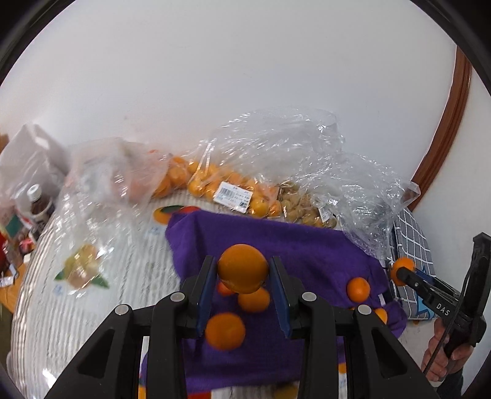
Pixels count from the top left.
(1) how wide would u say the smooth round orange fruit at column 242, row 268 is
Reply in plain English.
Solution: About 31 mm, judging by the image.
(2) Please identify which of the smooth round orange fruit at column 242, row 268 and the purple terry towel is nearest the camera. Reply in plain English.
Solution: The smooth round orange fruit is in front.
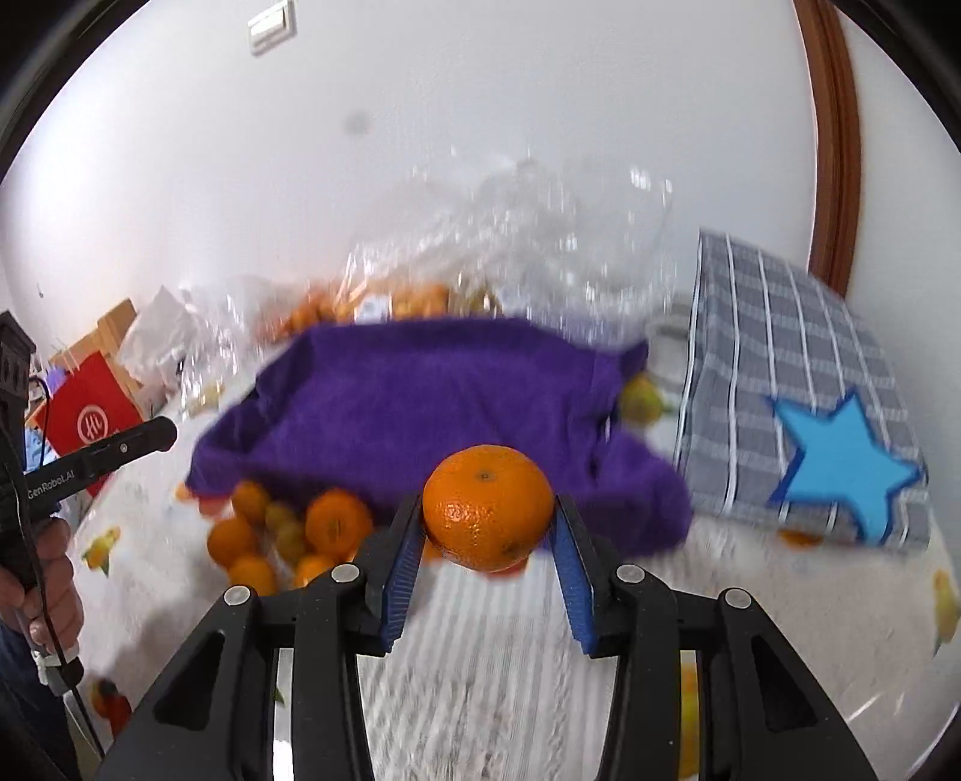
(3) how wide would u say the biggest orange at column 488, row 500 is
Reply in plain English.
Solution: About 39 mm, judging by the image.
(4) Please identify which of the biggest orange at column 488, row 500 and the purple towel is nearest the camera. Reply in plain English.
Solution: The biggest orange is in front.
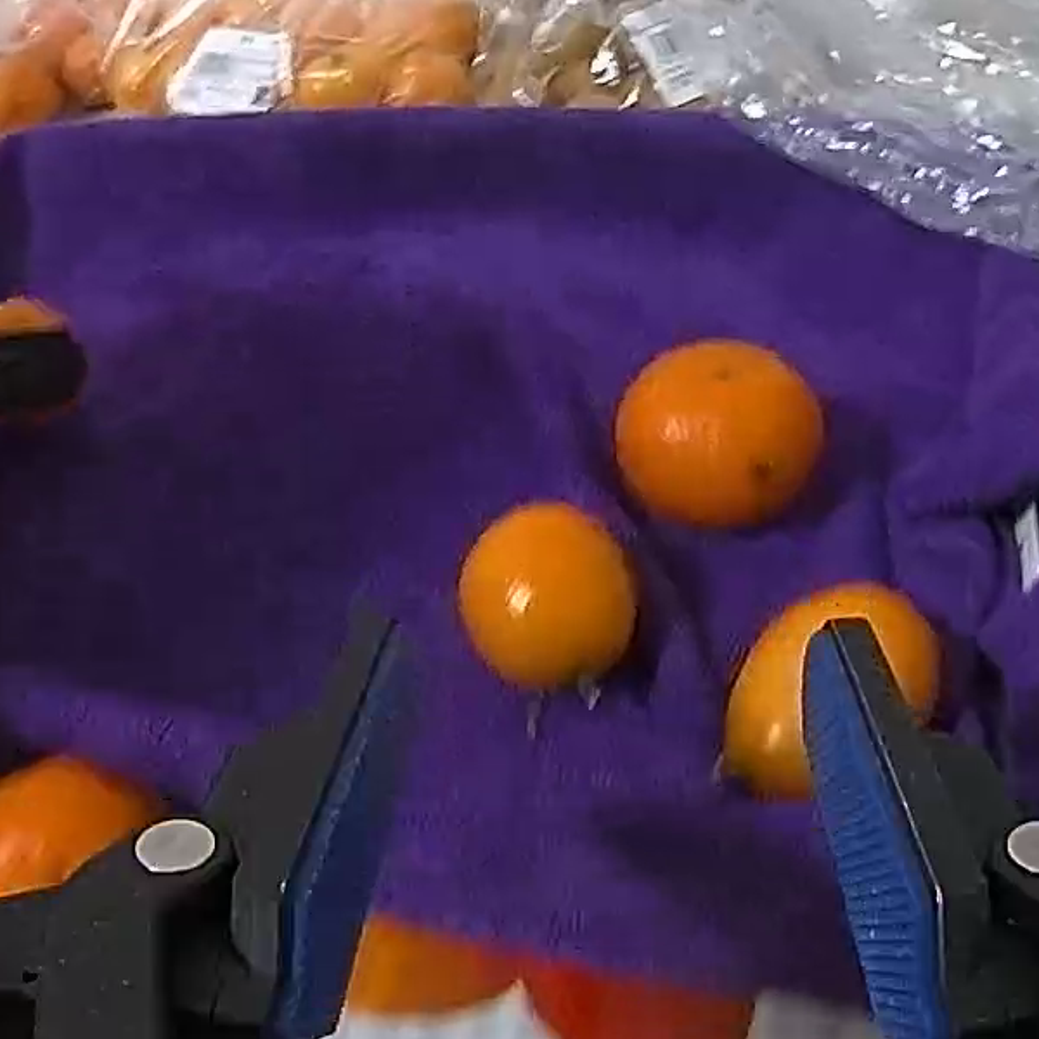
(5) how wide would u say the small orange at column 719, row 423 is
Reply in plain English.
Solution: About 42 mm, judging by the image.
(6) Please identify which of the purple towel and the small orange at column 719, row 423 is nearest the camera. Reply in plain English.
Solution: The small orange is in front.
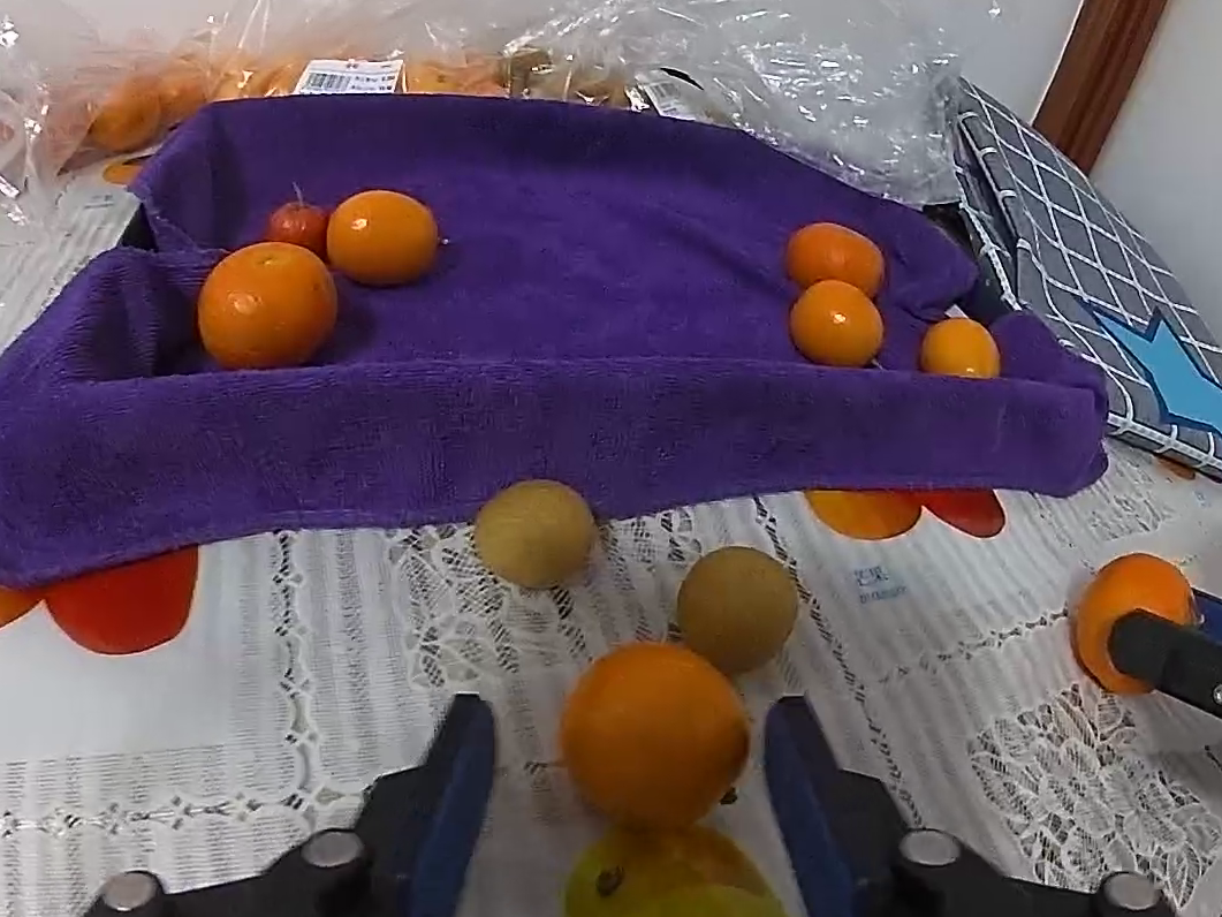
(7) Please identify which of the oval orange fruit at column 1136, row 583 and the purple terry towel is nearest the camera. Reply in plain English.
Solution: The oval orange fruit is in front.
